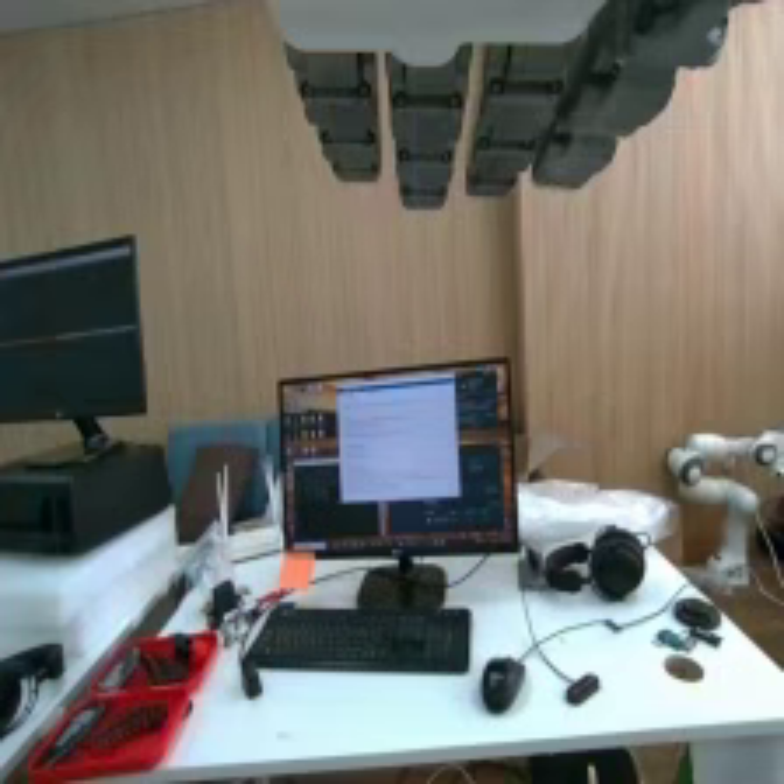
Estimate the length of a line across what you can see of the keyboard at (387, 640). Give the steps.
Real size ≈ 42.8 cm
Edges: (257, 638), (467, 642)
Size in pixels = √((467 - 257)² + (642 - 638)²) = 210 px
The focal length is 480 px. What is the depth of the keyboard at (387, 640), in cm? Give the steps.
Distance from the camera = focal length · real size / size in pixels = 480 · 42.8 / 210 = 97.8 cm
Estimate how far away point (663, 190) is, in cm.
236.0
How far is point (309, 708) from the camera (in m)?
0.815
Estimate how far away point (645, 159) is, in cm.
234.8
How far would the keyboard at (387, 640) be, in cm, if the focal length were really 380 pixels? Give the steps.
Distance from the camera = focal length · real size / size in pixels = 380 · 42.8 / 210 = 77.4 cm
